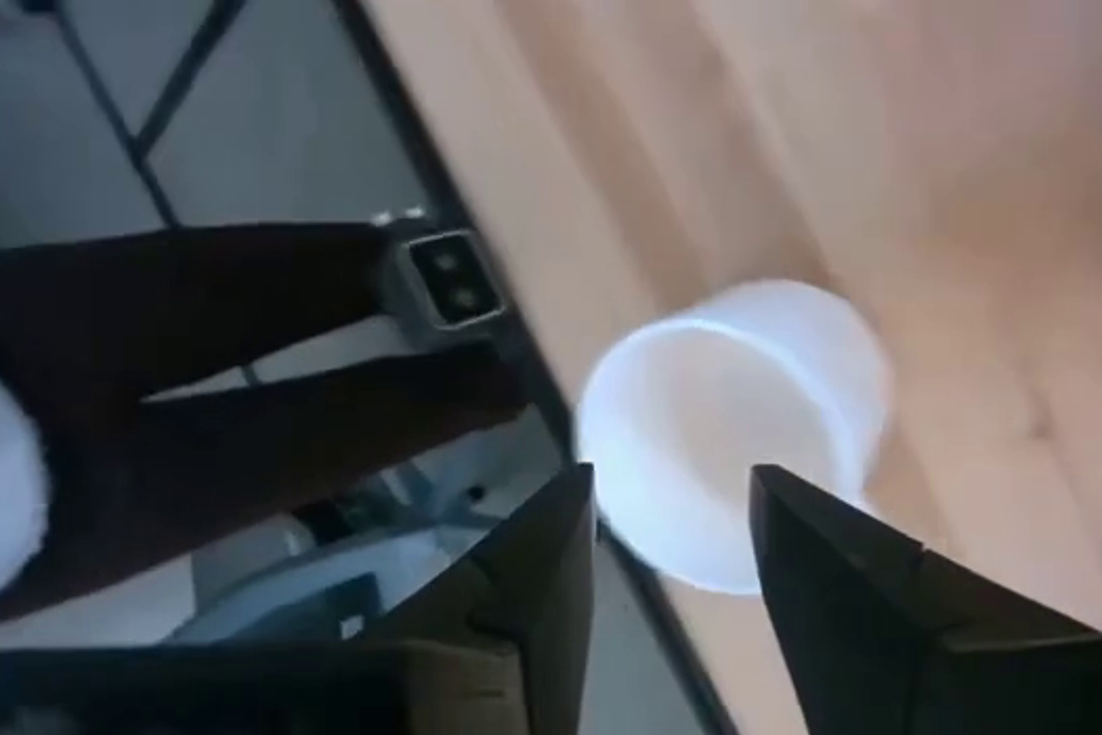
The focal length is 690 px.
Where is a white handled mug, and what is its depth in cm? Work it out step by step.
Location: (737, 387)
Endpoints: (614, 529), (861, 321)
Span in pixels = sqrt((861 - 614)**2 + (529 - 321)**2) = 323 px
Actual span ~ 11.2 cm
Distance from the camera = focal length * actual span / span in pixels = 690 * 11.2 / 323 = 23.9 cm
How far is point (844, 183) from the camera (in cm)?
24.5
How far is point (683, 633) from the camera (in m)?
0.34
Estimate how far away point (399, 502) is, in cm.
114.5
